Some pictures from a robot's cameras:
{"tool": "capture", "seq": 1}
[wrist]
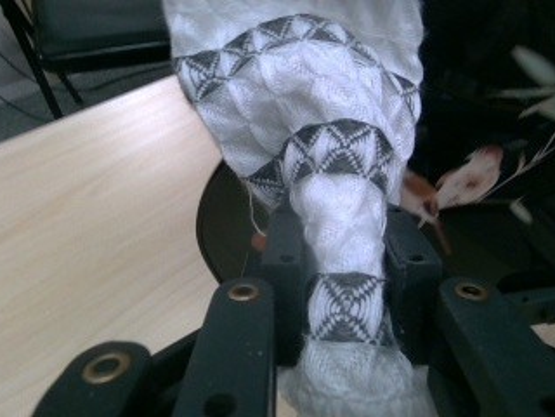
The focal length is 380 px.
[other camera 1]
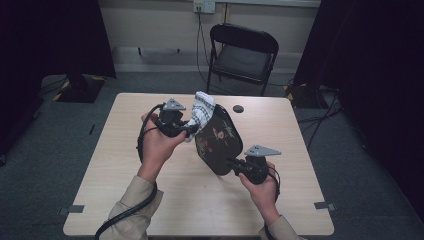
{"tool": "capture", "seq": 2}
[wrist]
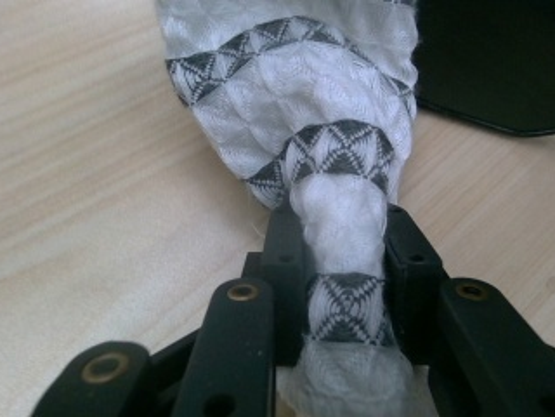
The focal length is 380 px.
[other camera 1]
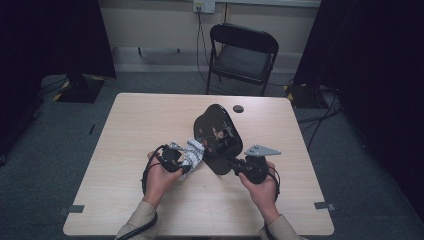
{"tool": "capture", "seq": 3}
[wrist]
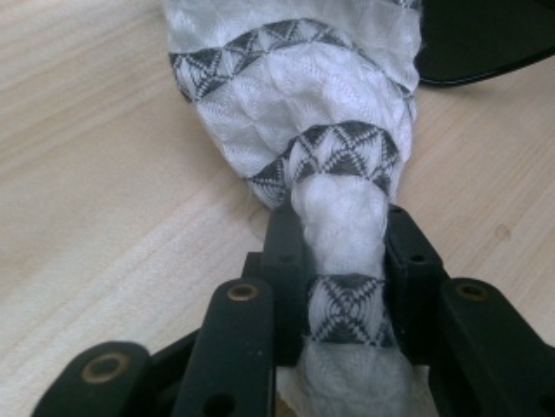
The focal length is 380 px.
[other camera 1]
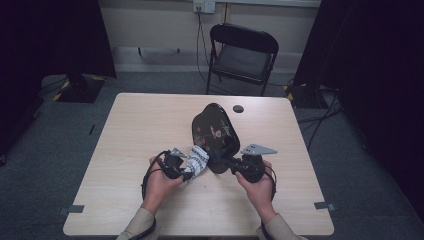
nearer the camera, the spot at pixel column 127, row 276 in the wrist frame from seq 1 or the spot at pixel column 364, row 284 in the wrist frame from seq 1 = the spot at pixel column 364, row 284 in the wrist frame from seq 1
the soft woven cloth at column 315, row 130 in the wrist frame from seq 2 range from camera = 3.0 inches
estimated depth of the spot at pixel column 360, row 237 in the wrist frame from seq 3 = 2.7 inches
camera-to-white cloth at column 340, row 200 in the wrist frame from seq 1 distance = 2.9 inches
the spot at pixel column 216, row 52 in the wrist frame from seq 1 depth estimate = 3.2 inches
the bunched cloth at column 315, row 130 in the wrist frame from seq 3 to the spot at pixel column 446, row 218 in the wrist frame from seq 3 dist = 2.9 inches
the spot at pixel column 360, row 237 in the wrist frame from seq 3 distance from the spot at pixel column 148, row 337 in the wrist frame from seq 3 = 2.7 inches
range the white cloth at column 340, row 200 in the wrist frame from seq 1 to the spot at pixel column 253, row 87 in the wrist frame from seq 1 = 1.2 inches
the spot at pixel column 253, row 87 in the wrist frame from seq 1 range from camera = 3.1 inches
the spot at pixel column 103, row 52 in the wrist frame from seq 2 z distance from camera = 5.5 inches
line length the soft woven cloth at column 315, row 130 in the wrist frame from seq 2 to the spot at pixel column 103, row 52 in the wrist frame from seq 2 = 4.1 inches
